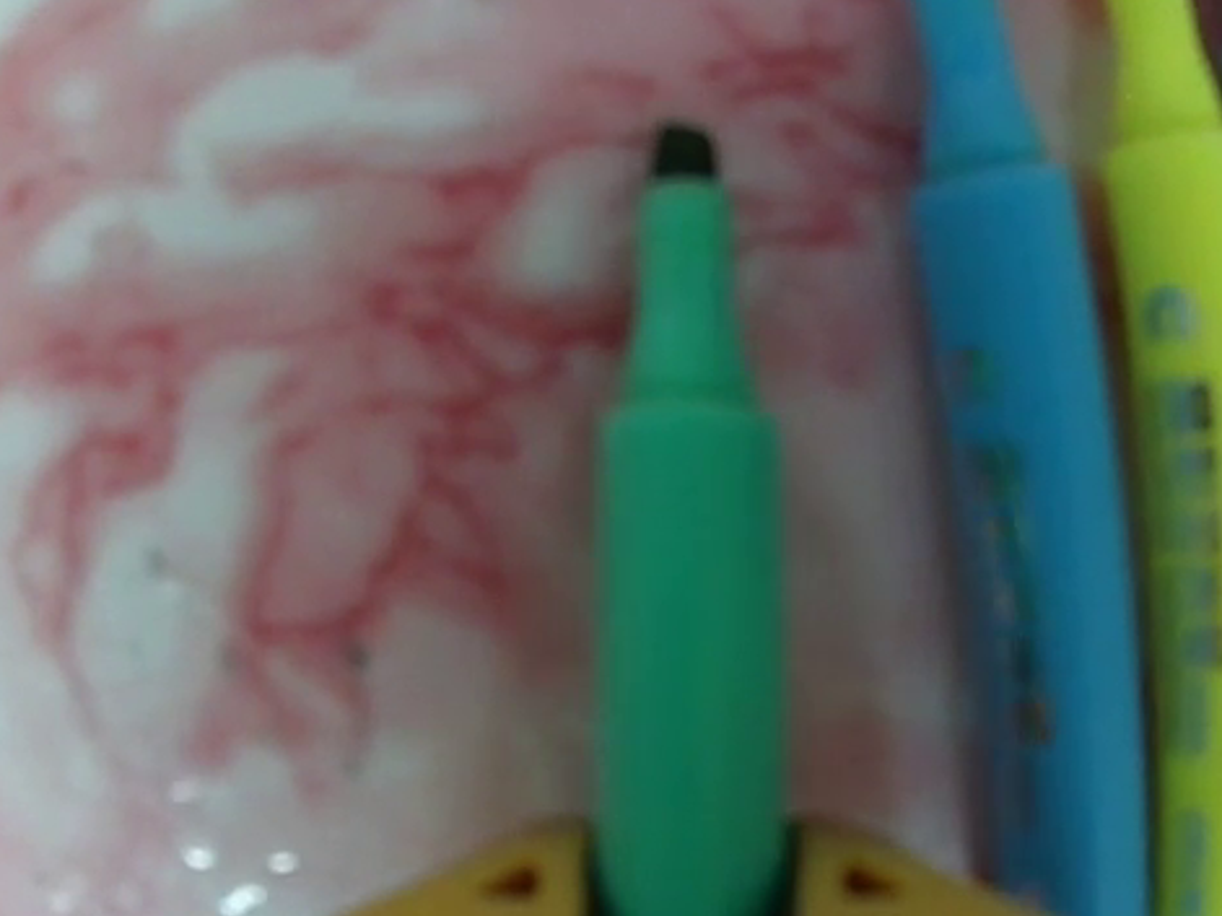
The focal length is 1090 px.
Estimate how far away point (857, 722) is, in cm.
9.9
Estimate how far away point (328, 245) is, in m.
0.095
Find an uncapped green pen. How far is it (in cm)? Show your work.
Pixel: (683, 512)
Edges: (595, 652), (787, 652)
Span in pixels = 787 − 595 = 192 px
Actual span ≈ 1.5 cm
Distance from the camera = focal length × actual span / span in pixels = 1090 × 1.5 / 192 = 8.5 cm
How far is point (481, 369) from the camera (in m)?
0.096
